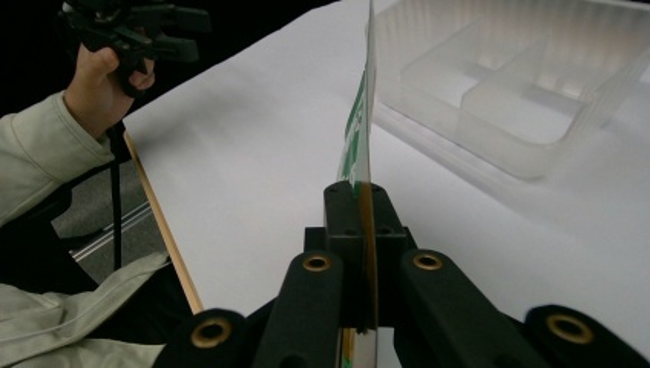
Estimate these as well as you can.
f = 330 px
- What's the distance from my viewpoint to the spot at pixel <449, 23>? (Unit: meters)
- The camera is 0.412 m from the spot at pixel <449, 23>.
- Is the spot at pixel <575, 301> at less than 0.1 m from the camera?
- no
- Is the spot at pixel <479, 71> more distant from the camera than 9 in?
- yes
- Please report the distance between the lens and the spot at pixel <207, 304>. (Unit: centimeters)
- The camera is 29.9 cm from the spot at pixel <207, 304>.
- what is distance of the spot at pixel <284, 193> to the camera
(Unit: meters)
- The depth is 0.360 m.
